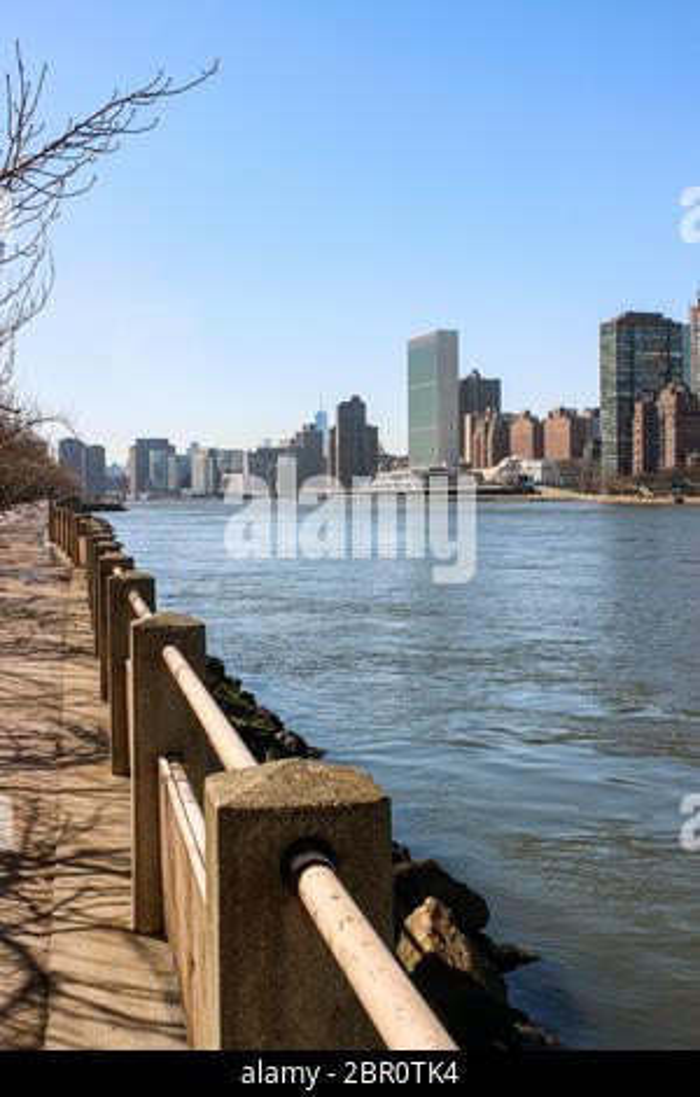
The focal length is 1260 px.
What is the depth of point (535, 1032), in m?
7.30
